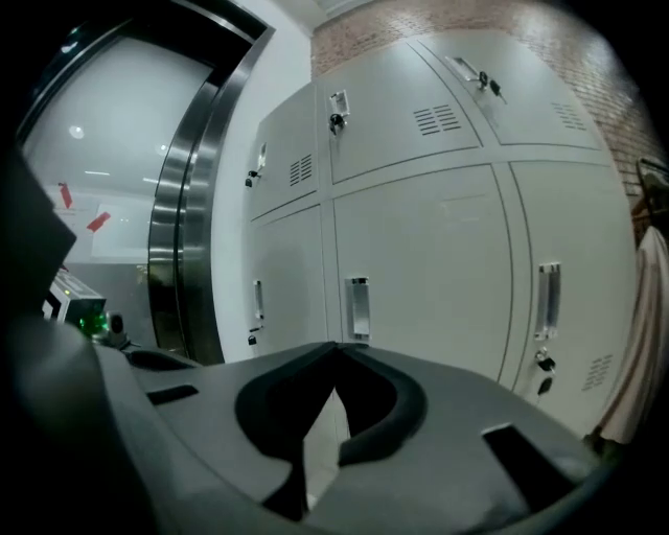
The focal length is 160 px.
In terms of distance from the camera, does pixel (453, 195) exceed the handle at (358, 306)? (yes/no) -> no
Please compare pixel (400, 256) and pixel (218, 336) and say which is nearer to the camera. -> pixel (400, 256)
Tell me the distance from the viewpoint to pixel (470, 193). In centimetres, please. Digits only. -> 16.3
